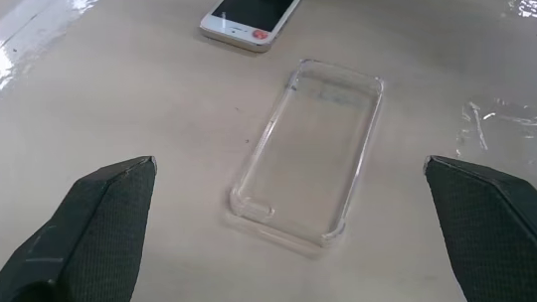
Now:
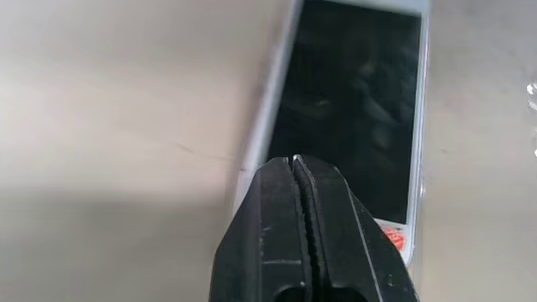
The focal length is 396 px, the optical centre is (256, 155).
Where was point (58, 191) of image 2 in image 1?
[151, 118]
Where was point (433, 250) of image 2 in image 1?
[367, 179]
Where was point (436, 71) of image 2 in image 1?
[397, 82]
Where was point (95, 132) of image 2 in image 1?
[176, 91]
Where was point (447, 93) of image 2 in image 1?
[402, 96]
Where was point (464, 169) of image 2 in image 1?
[400, 140]
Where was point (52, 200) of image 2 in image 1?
[147, 122]
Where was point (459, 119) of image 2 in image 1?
[405, 112]
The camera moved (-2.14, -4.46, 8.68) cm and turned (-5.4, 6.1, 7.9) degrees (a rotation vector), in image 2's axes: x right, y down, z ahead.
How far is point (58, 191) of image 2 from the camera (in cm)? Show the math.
In image 1: (151, 118)
Lens distortion: small
Corrected for the turn = (151, 118) rotated by (5.4, -6.1, -7.9) degrees = (96, 97)
Parallax in y = 97 − 191 = -94 px
Pixels from centre = 97 − 155 = -58 px
Depth = (focal length × move down − pixels from centre × move ahead) / parallax = (396 × (-4.46) − (-58) × 8.68) / (-94) = (-1766.16 − (-503.44)) / (-94) = -1262.72 / (-94) = 13.4 cm
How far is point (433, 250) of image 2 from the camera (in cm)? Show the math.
In image 1: (367, 179)
Lens distortion: small
Corrected for the turn = (367, 179) rotated by (5.4, -6.1, -7.9) degrees = (322, 129)
Parallax in y = 129 − 250 = -121 px
Pixels from centre = 129 − 155 = -26 px
Depth = (focal length × move down − pixels from centre × move ahead) / parallax = (396 × (-4.46) − (-26) × 8.68) / (-121) = (-1766.16 − (-225.68)) / (-121) = -1540.48 / (-121) = 12.7 cm
